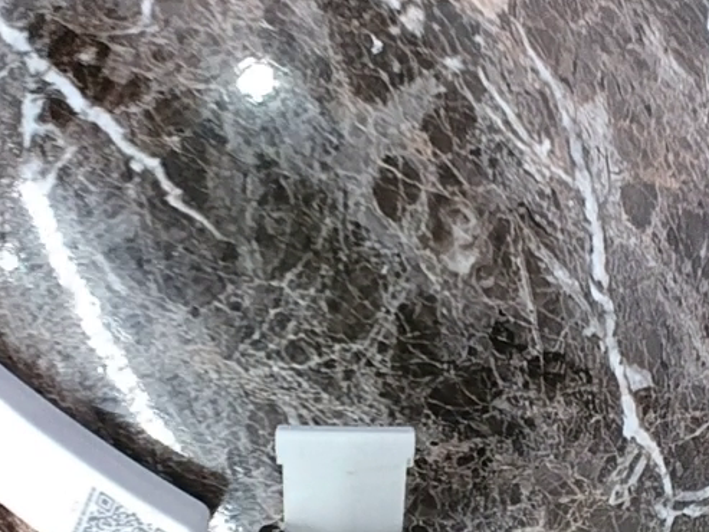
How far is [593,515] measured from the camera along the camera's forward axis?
0.14 m

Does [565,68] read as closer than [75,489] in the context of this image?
No

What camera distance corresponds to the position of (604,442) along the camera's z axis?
0.477 feet

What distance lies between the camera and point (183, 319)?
0.469 ft

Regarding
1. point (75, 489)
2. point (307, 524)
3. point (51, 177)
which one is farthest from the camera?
point (51, 177)

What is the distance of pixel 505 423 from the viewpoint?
145 mm

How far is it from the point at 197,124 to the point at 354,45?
0.06 metres

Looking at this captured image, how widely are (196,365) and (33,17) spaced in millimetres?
147

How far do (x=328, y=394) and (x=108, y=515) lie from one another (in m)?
0.08

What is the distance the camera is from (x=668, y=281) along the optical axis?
148mm

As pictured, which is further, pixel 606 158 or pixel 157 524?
pixel 606 158

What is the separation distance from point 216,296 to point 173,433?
0.05m

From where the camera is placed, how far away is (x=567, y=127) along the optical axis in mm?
149

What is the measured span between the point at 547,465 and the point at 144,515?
12.6 centimetres

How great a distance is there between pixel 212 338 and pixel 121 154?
0.07 metres

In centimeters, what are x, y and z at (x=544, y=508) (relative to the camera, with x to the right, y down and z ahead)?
(6.5, 8.1, 14.4)

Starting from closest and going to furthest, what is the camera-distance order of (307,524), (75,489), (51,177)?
1. (307,524)
2. (75,489)
3. (51,177)

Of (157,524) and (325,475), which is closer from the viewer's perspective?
(325,475)

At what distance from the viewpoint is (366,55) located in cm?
14.8

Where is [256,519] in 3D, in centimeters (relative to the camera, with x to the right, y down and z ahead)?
(-3.1, 8.1, 14.1)

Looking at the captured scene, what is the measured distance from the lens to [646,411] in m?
0.15

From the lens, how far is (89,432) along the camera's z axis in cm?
13.6

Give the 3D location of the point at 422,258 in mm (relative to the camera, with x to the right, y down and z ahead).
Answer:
(20, -2, 146)
